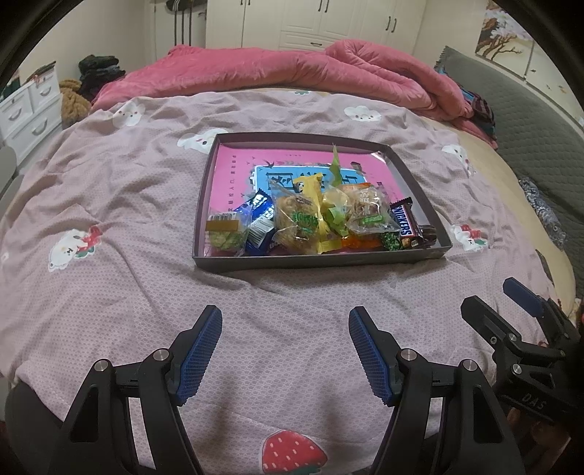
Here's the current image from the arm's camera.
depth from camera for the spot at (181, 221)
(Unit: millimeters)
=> 236 millimeters
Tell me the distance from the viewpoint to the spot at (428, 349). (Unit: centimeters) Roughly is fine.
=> 18 centimeters
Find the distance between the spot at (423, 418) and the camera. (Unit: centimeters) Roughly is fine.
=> 4 centimeters
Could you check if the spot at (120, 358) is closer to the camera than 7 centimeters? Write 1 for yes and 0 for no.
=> 0
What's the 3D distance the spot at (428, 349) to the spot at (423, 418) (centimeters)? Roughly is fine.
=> 18 centimeters
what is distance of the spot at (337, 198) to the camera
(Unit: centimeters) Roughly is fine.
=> 22 centimeters
